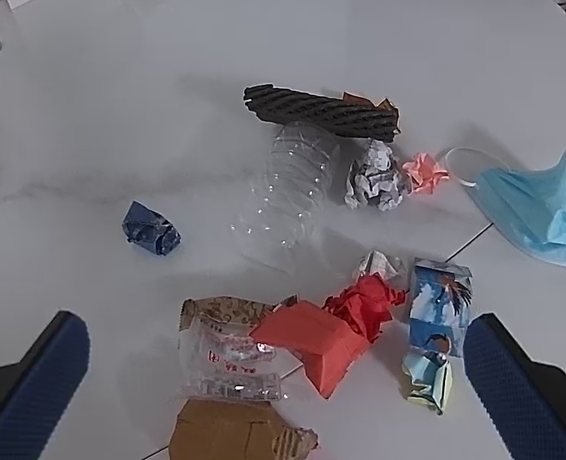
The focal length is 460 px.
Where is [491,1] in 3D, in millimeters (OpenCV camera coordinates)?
(320, -341, 590)

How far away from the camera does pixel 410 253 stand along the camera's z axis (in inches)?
15.38

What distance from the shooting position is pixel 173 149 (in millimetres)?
448

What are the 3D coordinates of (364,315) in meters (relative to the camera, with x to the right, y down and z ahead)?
(0.058, 0.061, 0.324)

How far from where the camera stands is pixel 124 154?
446mm

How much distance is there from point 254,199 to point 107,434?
24.0 cm

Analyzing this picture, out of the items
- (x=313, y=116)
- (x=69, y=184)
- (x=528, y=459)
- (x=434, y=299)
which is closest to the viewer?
(x=528, y=459)

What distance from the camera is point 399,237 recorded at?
0.398m

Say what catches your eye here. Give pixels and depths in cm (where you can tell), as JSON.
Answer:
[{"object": "clear crushed bottle", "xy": [288, 188]}, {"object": "round white table", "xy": [58, 172], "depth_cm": 43.6}, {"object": "blue face mask", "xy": [546, 205], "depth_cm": 35.2}, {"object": "red paper", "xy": [321, 340], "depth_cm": 30.7}, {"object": "blue printed carton", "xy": [439, 307], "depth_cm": 33.1}]

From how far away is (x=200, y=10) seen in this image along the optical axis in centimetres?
56.9

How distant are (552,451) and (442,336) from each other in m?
0.259

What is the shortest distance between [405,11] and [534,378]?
1.955 feet

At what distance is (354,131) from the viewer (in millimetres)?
369

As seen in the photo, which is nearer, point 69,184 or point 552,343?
point 552,343

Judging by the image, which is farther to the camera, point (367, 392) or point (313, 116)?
point (313, 116)

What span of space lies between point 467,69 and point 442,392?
38.6cm

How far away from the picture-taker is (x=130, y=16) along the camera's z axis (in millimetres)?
568

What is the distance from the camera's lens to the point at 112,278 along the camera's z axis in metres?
0.381
